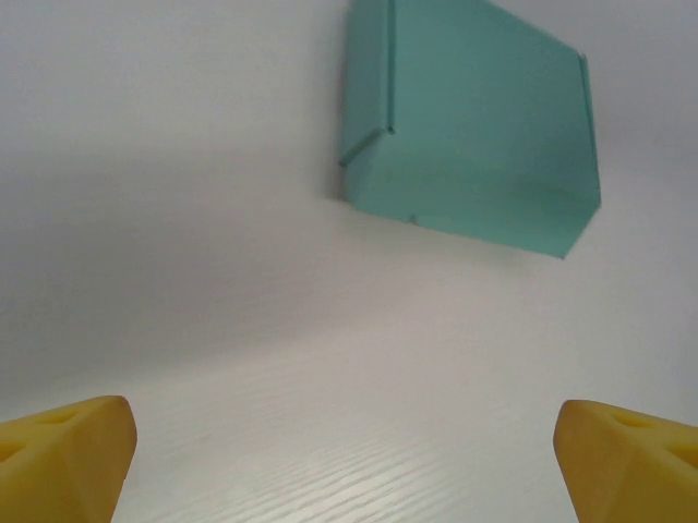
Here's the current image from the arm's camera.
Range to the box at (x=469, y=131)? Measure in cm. 20.1 centimeters
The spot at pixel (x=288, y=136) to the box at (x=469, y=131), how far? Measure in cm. 8.8 centimeters
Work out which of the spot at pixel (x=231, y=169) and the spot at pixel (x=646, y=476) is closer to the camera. the spot at pixel (x=646, y=476)
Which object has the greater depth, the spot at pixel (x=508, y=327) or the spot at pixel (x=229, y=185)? the spot at pixel (x=508, y=327)
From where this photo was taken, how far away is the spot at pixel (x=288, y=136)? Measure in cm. 21.2 centimeters
